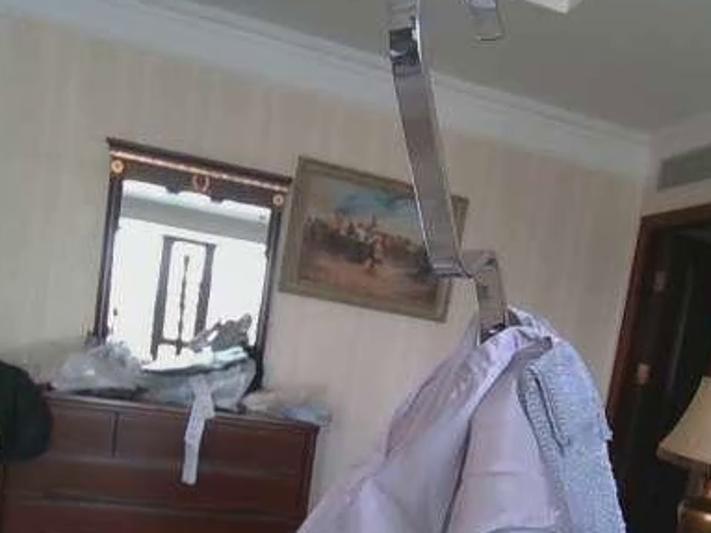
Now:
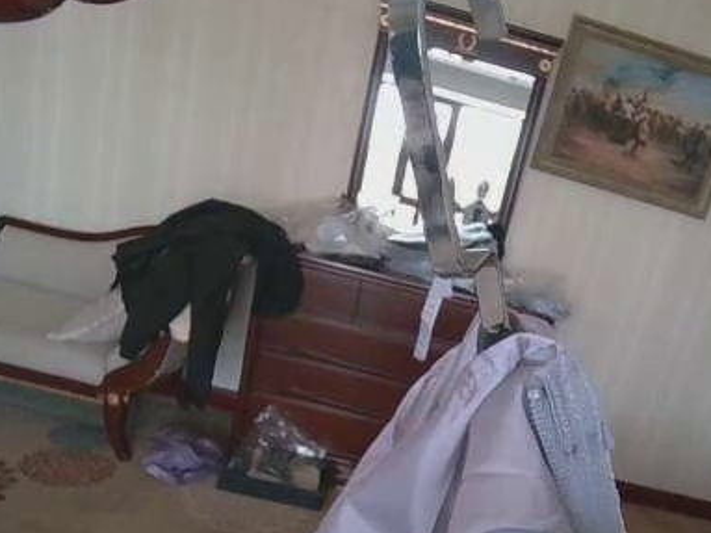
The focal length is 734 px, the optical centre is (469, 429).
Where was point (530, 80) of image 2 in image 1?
[266, 215]
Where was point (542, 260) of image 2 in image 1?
[302, 374]
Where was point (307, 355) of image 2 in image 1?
[64, 496]
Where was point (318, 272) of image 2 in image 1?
[68, 408]
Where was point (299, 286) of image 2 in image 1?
[48, 426]
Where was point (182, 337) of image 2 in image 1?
out of view
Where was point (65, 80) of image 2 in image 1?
out of view
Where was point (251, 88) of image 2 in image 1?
out of view
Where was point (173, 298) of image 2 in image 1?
out of view
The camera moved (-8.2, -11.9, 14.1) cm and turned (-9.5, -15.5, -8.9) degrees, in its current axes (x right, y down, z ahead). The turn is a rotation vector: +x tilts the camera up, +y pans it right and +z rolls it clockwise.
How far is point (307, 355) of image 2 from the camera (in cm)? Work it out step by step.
Same point in image 1: (64, 496)
Lens distortion: small
With the camera's turn undone = (64, 496) rotated by (9.5, 15.5, 8.9) degrees = (297, 330)
Disparity in y = 330 - 355 = -25 px
Pixels from centre = 330 - 429 = -99 px
Depth = (focal length · move down - pixels from centre · move ahead) / disparity = (734 · (-11.9) - (-99) · 14.1) / (-25) = (-8734.6 - (-1395.9)) / (-25) = -7338.7 / (-25) = 293.5 cm
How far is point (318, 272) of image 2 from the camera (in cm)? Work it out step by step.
Same point in image 1: (68, 408)
Lens distortion: small
With the camera's turn undone = (68, 408) rotated by (9.5, 15.5, 8.9) degrees = (307, 250)
Disparity in y = 250 - 272 = -22 px
Pixels from centre = 250 - 429 = -179 px
Depth = (focal length · move down - pixels from centre · move ahead) / disparity = (734 · (-11.9) - (-179) · 14.1) / (-22) = (-8734.6 - (-2523.9)) / (-22) = -6210.7 / (-22) = 282.3 cm
